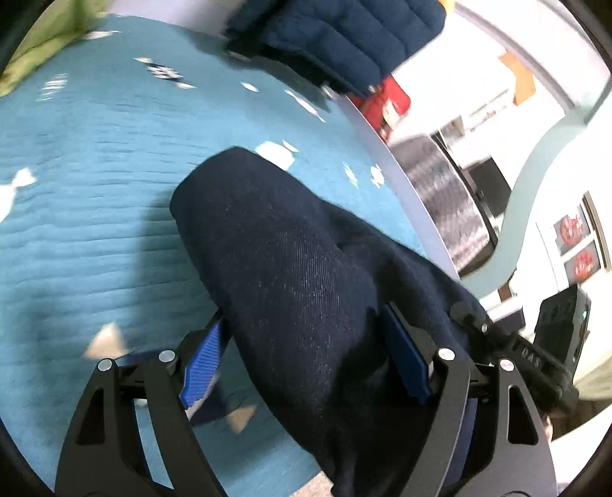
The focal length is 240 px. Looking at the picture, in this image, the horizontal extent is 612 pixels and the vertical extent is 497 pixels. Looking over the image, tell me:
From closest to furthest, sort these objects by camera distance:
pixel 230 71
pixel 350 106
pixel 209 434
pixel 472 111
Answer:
pixel 209 434 < pixel 230 71 < pixel 350 106 < pixel 472 111

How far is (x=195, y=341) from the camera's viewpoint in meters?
0.079

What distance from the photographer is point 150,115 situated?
0.855 ft

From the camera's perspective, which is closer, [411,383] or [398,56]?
[411,383]

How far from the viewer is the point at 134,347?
0.486 ft

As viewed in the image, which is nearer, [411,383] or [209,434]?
[411,383]

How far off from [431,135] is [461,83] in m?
0.590

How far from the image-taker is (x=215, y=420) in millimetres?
159

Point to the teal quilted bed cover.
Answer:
(95, 237)

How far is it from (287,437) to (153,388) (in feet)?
0.720

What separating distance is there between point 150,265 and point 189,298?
5.2cm

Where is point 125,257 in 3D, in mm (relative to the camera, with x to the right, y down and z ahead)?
(-177, 10, 179)

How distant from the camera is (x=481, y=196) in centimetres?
163.3

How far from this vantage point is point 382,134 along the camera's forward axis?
126.4 centimetres

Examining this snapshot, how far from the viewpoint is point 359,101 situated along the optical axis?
1160 mm

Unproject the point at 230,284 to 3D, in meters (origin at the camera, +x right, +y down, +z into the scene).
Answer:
(-0.038, 0.019, 0.112)

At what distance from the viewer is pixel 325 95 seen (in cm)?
95.7

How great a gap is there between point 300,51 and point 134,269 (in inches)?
29.50
